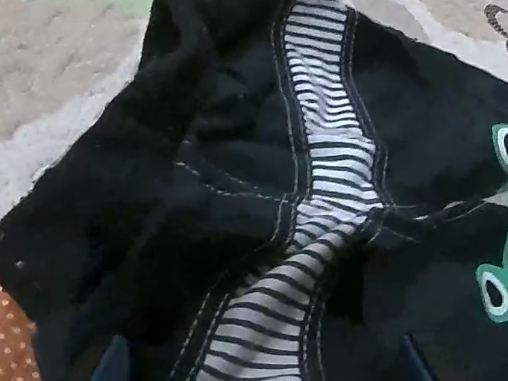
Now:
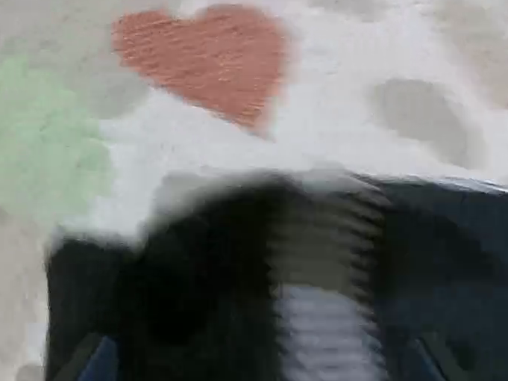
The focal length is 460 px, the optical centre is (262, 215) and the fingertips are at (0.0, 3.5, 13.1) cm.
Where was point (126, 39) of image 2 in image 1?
out of view
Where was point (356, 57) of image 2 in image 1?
out of view
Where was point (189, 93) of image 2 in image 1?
out of view
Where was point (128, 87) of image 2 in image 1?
out of view
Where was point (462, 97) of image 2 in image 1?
[426, 17]
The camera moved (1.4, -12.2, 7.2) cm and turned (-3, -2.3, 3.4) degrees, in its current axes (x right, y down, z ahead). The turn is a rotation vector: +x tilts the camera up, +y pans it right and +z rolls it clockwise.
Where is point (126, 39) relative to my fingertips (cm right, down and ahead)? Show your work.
In image 1: out of view, so can't triangulate
Estimated depth ≈ 21.0 cm
Right of the camera ≈ -6.7 cm
Down from the camera ≈ -8.8 cm
Offset = (right, down, depth) − fingertips = (-6.7, -8.8, 21.0) − (0.0, 3.5, 13.1) = (-6.7, -12.3, 7.9) cm
If I closed now, would that point be between the fingertips? no
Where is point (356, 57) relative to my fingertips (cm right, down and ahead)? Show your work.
In image 1: out of view, so can't triangulate
Estimated depth ≈ 24.9 cm
Right of the camera ≈ 5.4 cm
Down from the camera ≈ -9.1 cm
Offset = (right, down, depth) − fingertips = (5.4, -9.1, 24.9) − (0.0, 3.5, 13.1) = (5.4, -12.6, 11.8) cm
If I closed now, would that point be between the fingertips? no
